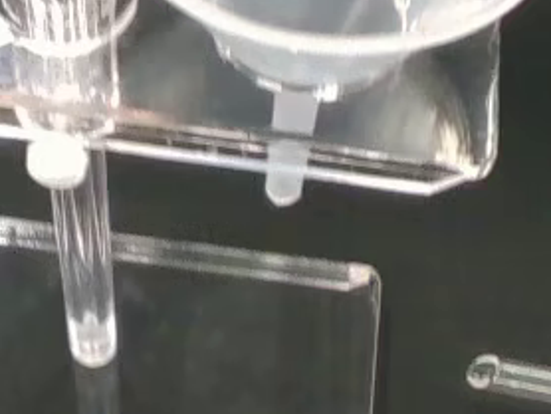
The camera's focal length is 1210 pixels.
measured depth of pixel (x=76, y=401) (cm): 41.2
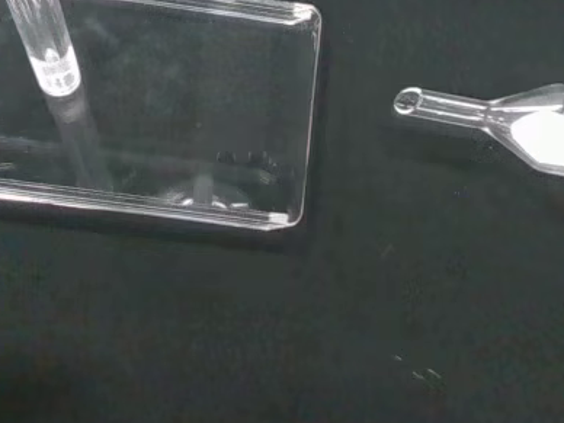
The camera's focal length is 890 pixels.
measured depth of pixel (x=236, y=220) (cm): 34.0
